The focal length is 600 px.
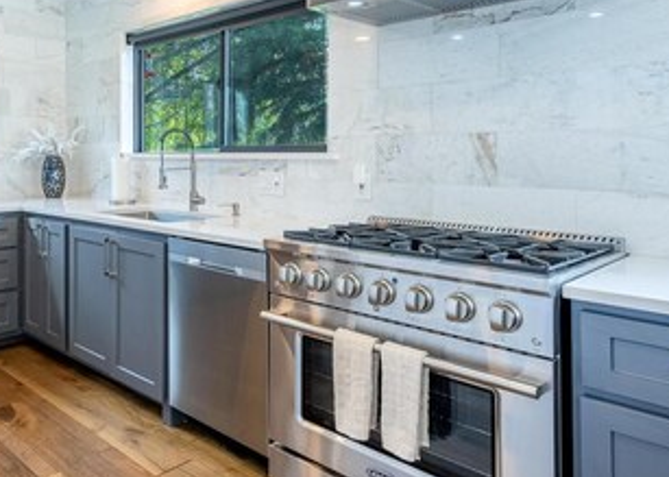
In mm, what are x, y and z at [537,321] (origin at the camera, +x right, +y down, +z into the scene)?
(468, 183, 1637)

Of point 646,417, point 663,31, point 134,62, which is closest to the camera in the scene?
point 646,417

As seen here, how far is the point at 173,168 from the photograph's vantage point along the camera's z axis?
352 cm

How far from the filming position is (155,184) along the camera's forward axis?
365 cm

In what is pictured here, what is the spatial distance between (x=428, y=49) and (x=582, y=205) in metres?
0.81

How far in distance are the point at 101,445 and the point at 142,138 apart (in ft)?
6.87

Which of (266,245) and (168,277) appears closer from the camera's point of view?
(266,245)

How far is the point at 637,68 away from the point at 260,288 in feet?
4.68

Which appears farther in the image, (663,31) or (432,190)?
(432,190)

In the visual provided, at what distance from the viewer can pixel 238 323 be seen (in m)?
2.33

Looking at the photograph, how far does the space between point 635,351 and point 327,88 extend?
5.48 ft

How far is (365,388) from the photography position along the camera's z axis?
191 cm

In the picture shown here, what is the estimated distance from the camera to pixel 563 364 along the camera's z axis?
1.68m

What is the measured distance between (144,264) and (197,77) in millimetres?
1375

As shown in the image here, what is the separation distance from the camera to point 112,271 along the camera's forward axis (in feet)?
9.20

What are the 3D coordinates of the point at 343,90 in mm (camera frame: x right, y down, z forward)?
(24, -678, 2693)

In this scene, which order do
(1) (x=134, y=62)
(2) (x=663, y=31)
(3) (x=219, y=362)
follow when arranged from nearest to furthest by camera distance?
(2) (x=663, y=31), (3) (x=219, y=362), (1) (x=134, y=62)

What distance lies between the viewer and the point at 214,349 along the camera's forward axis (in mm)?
2433

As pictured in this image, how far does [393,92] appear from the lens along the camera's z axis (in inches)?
100

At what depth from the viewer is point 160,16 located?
343cm

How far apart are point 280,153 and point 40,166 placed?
2.17 m

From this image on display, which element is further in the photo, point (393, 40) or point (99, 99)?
point (99, 99)

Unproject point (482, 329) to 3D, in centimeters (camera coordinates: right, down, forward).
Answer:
(36, 22, 173)
